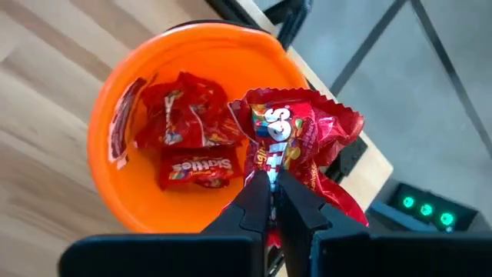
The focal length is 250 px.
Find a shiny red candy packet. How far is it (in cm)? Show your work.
Location: (205, 166)
Edges: (160, 168), (239, 167)
Apparent span = √((239 − 160)² + (168 − 167)²) = 79 px
Actual span ≈ 7.9 cm
Depth = focal length × actual span ÷ apparent span = 250 × 7.9 ÷ 79 = 25.0 cm
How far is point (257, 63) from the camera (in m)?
0.205
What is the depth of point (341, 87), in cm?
147.5
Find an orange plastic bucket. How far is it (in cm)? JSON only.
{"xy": [233, 55], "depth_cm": 20.1}
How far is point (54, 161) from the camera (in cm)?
25.4
